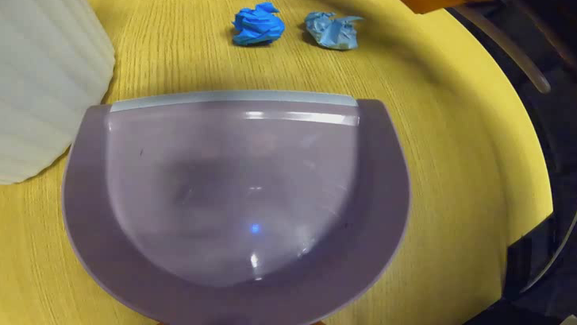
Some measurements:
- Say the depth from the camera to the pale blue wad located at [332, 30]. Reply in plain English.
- In this image, the depth of the pale blue wad located at [332, 30] is roughly 22.3 centimetres.
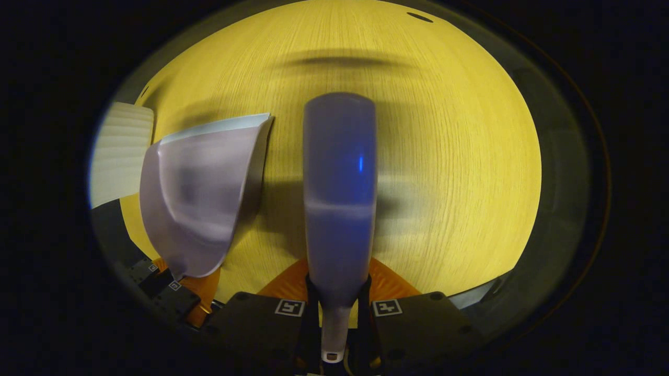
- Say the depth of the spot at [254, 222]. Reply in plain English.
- In this image, the depth of the spot at [254, 222] is roughly 13.4 centimetres.
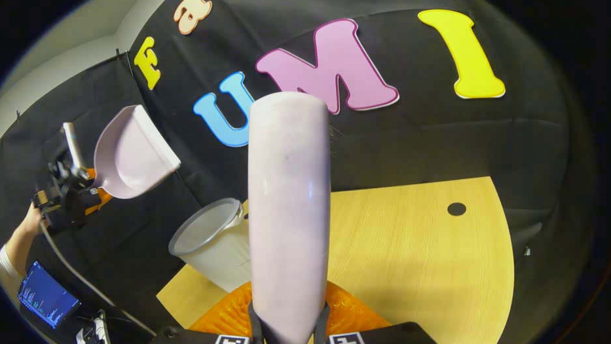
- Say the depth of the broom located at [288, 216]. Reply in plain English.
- In this image, the depth of the broom located at [288, 216] is roughly 8.5 centimetres.
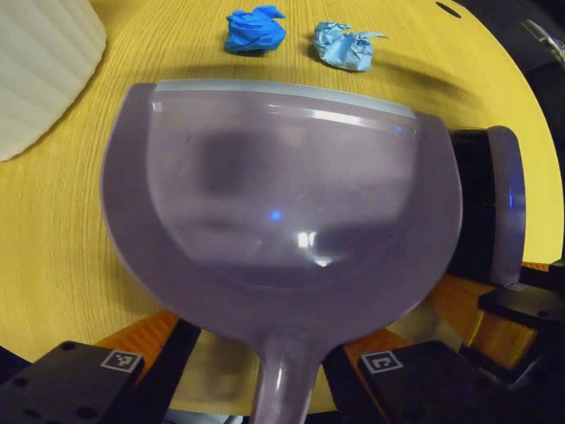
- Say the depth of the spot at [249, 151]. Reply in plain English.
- In this image, the depth of the spot at [249, 151] is roughly 15.5 centimetres.
